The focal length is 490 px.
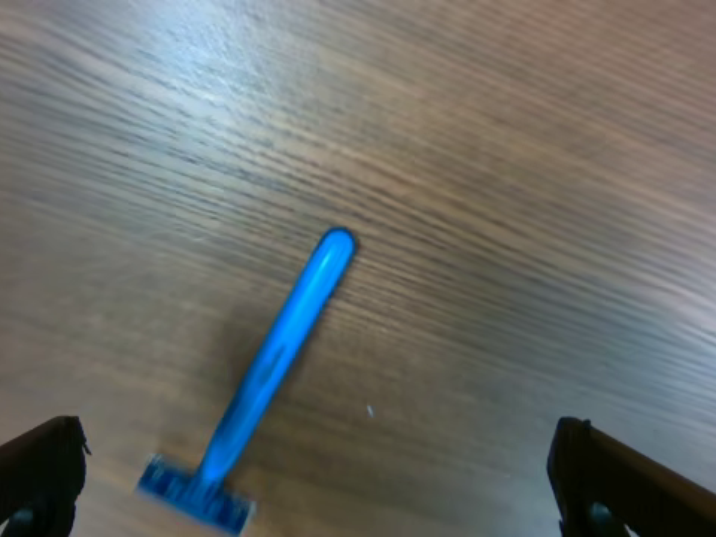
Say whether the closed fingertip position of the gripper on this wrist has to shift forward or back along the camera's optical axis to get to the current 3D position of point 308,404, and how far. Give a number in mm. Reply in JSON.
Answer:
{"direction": "forward", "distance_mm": 71}

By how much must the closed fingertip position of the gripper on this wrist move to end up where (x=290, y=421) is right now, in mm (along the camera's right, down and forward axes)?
(-15, 19, 72)

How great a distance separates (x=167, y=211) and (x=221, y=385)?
62mm

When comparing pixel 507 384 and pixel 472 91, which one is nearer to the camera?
pixel 472 91

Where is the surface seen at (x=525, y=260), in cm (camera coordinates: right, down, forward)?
(5.2, -0.3, 15.6)

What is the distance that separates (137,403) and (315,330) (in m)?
0.07

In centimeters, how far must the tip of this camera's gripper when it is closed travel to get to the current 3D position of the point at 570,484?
4.8

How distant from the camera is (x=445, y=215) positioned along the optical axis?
152 mm

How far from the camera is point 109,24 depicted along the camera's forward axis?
136 millimetres

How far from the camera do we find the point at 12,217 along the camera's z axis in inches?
5.84

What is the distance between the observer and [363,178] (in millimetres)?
149

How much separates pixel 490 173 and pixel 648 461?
0.307ft

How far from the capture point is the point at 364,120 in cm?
14.5

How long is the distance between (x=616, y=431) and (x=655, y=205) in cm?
7.7

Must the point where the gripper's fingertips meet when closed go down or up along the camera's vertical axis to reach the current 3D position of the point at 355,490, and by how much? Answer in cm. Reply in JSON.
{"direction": "down", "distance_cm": 4.6}

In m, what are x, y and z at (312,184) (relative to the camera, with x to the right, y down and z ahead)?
(-0.014, -0.026, 0.149)

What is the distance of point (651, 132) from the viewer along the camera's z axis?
149mm

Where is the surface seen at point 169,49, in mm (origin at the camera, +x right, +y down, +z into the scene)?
(-56, -65, 139)

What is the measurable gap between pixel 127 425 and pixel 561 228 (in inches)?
6.32

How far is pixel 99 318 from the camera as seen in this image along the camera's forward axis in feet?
0.51

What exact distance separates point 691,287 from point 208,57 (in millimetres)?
165

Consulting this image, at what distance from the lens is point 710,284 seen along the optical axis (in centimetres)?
16.0

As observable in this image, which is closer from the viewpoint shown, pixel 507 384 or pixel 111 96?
pixel 111 96

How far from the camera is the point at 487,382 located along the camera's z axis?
0.544ft
